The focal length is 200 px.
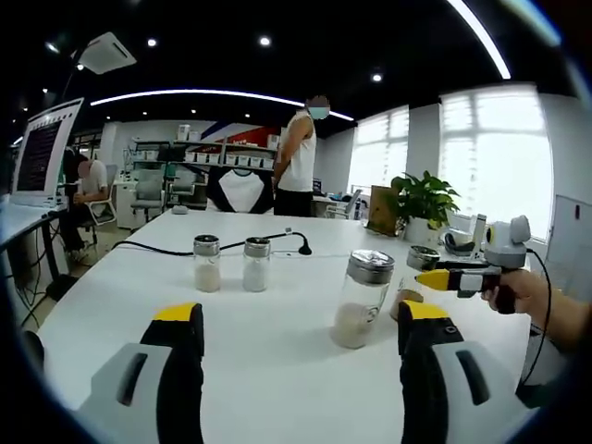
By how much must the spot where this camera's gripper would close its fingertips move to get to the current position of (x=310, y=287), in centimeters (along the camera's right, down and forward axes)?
(1.7, 7.8, 23.3)

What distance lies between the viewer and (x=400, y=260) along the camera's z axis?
1.863ft

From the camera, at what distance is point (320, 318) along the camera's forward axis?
0.862ft

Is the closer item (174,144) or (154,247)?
(154,247)

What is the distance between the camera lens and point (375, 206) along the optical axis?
39.87 inches

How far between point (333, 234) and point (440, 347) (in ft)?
2.545

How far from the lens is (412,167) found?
257.6 centimetres

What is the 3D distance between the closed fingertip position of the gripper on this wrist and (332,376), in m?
0.126

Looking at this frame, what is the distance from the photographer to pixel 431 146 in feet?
7.208

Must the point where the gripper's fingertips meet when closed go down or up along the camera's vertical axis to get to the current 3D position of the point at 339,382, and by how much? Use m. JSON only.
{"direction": "down", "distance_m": 0.119}

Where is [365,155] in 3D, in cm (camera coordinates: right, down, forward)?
(131.7, -133.8, 376.8)

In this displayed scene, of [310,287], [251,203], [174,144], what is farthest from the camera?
[174,144]

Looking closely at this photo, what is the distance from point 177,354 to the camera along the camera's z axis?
53mm

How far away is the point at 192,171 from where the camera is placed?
14.317 feet

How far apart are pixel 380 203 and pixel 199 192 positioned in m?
4.171

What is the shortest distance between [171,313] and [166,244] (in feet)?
1.467

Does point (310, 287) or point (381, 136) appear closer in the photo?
point (310, 287)

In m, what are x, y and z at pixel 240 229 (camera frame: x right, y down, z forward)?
(-0.227, 0.036, 0.690)

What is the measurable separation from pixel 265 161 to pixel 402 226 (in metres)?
4.401

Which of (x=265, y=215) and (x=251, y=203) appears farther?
(x=251, y=203)

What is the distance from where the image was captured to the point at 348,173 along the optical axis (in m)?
4.354

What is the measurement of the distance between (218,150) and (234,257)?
4939 millimetres

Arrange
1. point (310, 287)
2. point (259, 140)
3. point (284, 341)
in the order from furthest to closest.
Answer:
point (259, 140), point (310, 287), point (284, 341)

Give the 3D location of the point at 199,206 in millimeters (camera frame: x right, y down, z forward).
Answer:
(-2360, -301, 3996)

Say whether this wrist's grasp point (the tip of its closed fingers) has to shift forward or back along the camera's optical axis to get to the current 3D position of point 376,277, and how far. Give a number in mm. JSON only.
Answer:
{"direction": "forward", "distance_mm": 61}

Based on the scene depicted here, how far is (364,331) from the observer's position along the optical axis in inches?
7.78

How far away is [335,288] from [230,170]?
3.535ft
